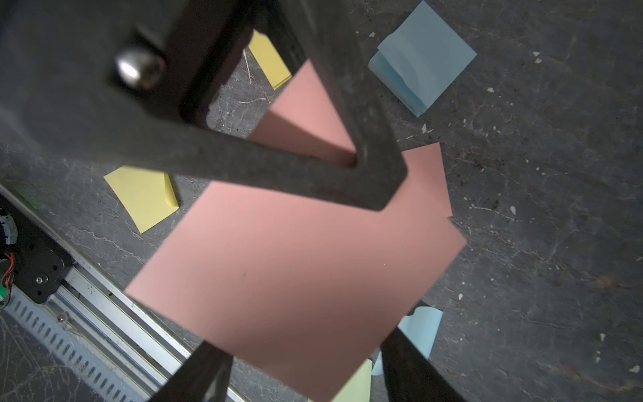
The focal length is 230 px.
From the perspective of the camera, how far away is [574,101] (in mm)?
236

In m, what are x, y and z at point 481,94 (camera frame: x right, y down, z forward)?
(0.187, -0.108, 0.243)

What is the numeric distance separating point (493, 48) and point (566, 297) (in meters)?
0.27

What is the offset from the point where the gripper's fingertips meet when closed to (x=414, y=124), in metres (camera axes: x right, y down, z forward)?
(0.117, -0.131, 0.156)

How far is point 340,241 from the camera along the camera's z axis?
74 millimetres

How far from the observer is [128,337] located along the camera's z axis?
0.966 feet

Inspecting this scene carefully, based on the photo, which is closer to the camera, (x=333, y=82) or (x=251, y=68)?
(x=333, y=82)

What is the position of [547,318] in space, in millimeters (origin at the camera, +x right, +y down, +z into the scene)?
(265, 121, 251)

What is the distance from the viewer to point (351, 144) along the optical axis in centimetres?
6.4

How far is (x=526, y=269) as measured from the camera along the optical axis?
250 millimetres

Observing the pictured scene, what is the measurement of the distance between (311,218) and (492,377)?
0.34 meters

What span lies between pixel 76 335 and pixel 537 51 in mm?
630

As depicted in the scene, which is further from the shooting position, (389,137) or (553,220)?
(553,220)

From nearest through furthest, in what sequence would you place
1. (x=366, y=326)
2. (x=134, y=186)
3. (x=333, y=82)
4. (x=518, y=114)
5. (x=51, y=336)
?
(x=333, y=82)
(x=366, y=326)
(x=518, y=114)
(x=134, y=186)
(x=51, y=336)

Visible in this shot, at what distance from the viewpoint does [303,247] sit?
0.236 ft

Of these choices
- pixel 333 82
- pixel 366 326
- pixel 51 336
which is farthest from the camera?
pixel 51 336

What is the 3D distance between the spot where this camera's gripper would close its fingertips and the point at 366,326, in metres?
0.03

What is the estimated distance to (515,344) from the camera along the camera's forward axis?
10.03 inches

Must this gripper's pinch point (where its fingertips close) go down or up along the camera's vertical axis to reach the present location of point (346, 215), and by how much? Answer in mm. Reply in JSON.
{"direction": "up", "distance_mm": 46}

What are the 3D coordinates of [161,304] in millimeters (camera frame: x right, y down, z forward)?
(-45, 29, 68)

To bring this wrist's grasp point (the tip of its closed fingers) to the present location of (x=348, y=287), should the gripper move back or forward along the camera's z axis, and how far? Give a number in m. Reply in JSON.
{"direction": "back", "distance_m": 0.017}

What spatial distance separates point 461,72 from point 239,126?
0.809ft

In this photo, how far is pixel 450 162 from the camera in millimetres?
250

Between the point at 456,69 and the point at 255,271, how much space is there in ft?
0.91

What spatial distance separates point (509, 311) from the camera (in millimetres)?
253

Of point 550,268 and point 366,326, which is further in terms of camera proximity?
point 550,268

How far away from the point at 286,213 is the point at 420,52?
0.25 metres
